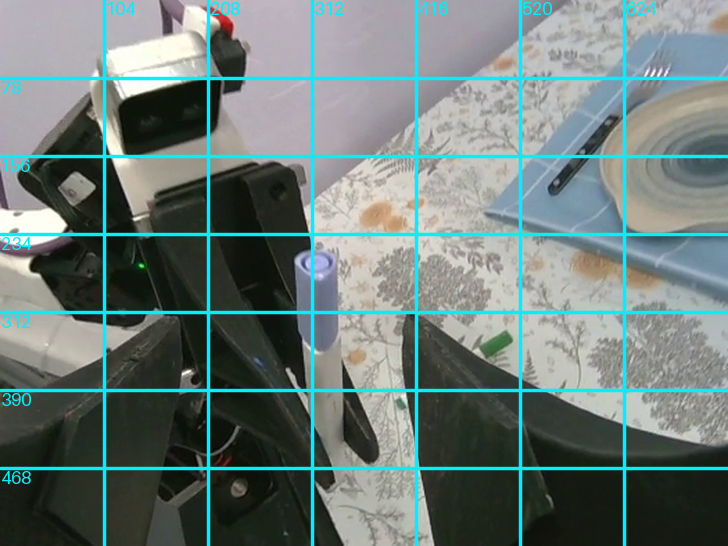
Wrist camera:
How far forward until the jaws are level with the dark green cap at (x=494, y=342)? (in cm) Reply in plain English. Around 18.2 centimeters to go.
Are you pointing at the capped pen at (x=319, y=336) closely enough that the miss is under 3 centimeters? Yes.
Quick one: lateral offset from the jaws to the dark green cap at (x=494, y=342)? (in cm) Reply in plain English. 18.1 centimeters right or so.
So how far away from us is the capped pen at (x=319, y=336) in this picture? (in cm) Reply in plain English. I'd say 16.5 centimeters.
